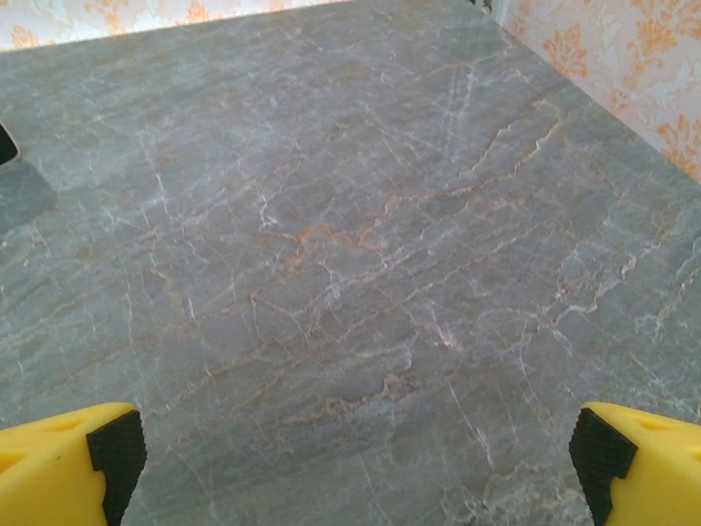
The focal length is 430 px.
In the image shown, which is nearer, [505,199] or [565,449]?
[565,449]

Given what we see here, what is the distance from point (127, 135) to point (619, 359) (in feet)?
0.921

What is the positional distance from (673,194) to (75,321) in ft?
0.960

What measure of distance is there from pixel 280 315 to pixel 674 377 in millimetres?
154

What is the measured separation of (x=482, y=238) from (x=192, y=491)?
156 millimetres

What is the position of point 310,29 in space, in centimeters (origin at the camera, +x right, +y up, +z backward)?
(-3.2, 18.9, -34.6)

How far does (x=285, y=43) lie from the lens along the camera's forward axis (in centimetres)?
33.2

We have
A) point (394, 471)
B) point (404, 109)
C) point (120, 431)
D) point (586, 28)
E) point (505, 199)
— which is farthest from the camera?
point (586, 28)

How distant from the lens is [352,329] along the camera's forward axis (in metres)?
0.176

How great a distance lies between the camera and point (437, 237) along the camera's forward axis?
20.6 cm

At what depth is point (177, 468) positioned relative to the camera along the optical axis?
0.144 m

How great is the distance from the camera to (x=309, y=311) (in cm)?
18.1

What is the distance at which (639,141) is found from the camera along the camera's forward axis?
25.0cm

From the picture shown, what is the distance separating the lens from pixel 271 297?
18.6 centimetres

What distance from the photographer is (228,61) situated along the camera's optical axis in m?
0.315

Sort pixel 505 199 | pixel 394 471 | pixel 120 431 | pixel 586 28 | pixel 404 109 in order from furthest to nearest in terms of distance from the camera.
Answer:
1. pixel 586 28
2. pixel 404 109
3. pixel 505 199
4. pixel 394 471
5. pixel 120 431

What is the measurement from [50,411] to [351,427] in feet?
0.358

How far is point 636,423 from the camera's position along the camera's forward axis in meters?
0.078

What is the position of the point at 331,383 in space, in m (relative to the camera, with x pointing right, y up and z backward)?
(-0.007, -0.045, -0.162)

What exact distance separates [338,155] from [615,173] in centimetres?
15.3

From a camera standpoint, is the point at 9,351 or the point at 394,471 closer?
the point at 394,471

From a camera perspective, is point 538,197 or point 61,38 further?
point 61,38

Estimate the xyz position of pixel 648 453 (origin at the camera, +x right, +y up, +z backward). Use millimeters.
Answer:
(49, -31, -70)
